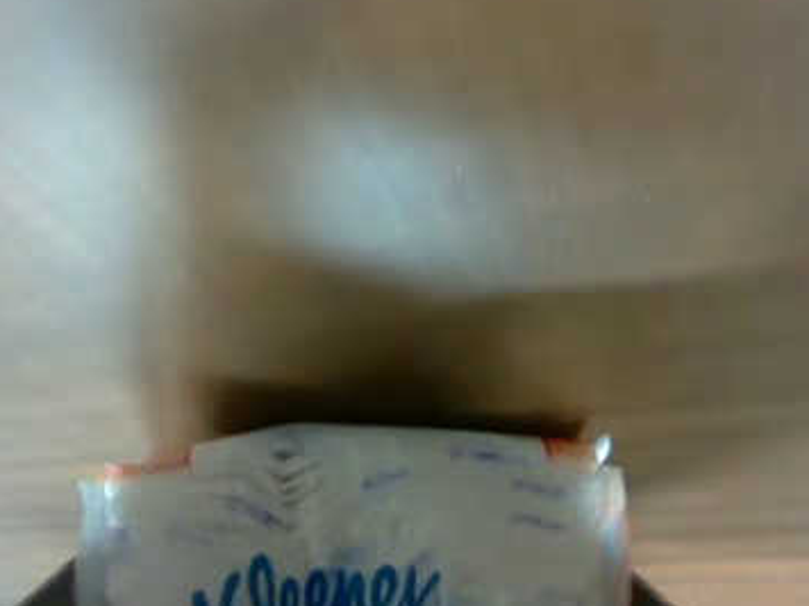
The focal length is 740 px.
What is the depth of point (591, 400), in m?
0.072
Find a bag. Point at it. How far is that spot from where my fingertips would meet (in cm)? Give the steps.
Where the fingertips would meet: pixel (350, 533), depth ≈ 9.5 cm
Bag: pixel (317, 548), depth ≈ 6.0 cm
Ahead = object depth - fingertip depth = 6.0 - 9.5 = -3.5 cm
Right of the fingertips ≈ -0.3 cm
Down from the fingertips ≈ -1.2 cm
Straight-line distance = √(ahead² + right² + down²) = √((-3.5)² + (-0.3)² + (-1.2)²) = 3.7 cm
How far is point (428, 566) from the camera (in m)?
0.060
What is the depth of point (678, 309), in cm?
6.1
